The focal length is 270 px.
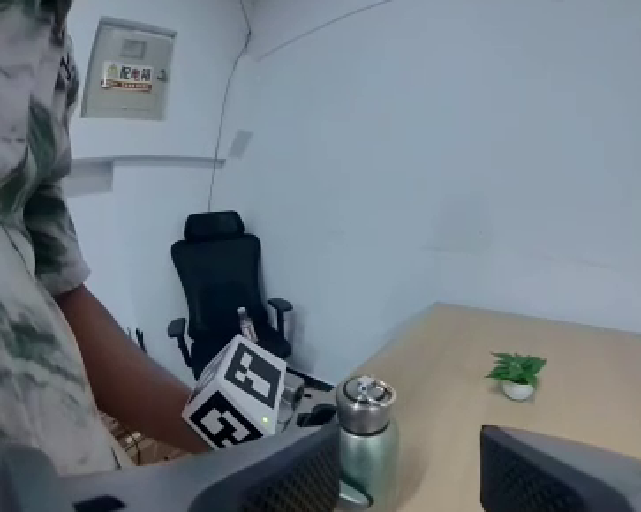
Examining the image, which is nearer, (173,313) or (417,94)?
(417,94)

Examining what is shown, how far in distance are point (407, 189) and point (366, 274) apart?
48.5cm

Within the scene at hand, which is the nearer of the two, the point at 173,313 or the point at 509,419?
the point at 509,419

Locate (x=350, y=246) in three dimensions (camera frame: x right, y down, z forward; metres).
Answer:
(0.158, -0.054, 1.456)

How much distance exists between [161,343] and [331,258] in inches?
52.31

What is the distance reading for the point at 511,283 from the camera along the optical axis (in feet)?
2.926

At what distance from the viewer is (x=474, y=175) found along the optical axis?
983mm

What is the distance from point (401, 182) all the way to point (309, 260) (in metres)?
0.732

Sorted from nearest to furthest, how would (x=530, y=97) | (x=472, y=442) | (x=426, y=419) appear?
(x=472, y=442), (x=426, y=419), (x=530, y=97)

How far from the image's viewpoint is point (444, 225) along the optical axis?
3.577 ft

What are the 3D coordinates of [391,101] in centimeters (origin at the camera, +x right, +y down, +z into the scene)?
(30.1, -76.9, 122.7)

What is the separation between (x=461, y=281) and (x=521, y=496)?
3.750 feet

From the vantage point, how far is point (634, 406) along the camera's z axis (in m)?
0.246

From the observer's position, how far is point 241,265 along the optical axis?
1.933 metres

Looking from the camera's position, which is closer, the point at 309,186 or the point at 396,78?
the point at 396,78

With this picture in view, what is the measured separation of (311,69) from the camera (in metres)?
1.551

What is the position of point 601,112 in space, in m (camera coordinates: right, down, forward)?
(0.978, -0.622, 0.605)

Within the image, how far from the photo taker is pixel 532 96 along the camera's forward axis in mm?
788

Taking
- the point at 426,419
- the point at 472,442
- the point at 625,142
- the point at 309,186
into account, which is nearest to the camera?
the point at 472,442

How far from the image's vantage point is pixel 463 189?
1.019 metres

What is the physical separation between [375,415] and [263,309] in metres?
1.848

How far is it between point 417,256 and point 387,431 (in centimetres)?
106.8

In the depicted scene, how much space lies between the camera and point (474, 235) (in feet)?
3.268
